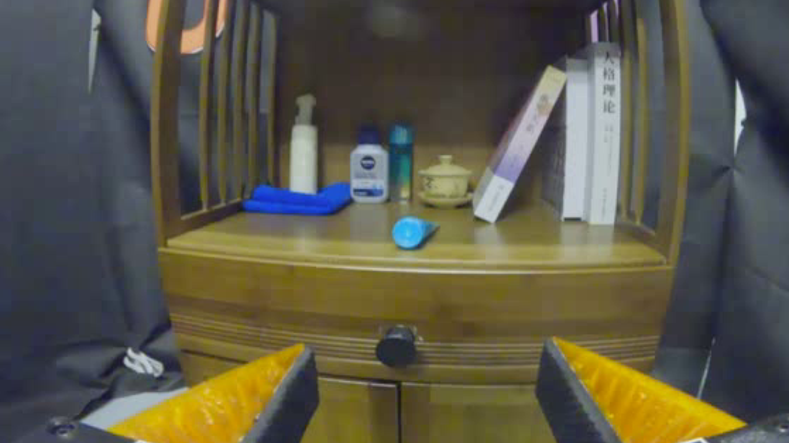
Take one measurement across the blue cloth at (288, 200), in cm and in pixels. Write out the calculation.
Real span ≈ 15.8 cm
Edges: (244, 202), (349, 198)
Span in the image = √((349 - 244)² + (202 - 198)²) = 105 px
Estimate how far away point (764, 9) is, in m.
0.737
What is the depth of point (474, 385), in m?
0.411
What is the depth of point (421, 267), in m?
0.413
